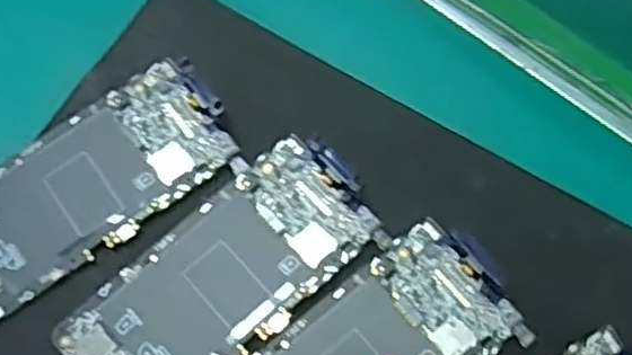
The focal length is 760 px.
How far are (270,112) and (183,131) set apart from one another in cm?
4.7

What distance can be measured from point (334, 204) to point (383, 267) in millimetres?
41

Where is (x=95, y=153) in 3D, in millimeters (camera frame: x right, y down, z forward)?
(-115, -12, 403)

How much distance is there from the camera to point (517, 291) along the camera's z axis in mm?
368

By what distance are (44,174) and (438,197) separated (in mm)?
205

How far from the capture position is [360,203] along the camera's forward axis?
0.384 m

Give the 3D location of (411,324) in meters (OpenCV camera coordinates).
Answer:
(0.046, 0.071, 0.359)

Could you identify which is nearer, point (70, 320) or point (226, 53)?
point (70, 320)

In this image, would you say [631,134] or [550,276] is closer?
[550,276]

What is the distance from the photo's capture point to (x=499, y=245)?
1.237 ft

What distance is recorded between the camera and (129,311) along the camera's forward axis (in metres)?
0.373

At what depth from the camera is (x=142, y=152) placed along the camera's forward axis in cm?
40.1

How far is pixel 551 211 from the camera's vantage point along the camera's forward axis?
385mm

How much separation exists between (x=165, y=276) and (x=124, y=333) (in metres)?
0.033

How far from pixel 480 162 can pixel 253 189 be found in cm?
12.0

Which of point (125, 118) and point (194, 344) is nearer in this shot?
point (194, 344)

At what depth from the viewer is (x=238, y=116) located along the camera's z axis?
40.7 centimetres

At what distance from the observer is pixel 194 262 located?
38.0 cm

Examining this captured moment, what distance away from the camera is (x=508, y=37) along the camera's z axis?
426 mm

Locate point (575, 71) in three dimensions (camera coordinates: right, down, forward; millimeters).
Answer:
(141, -58, 409)

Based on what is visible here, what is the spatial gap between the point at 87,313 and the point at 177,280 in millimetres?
47
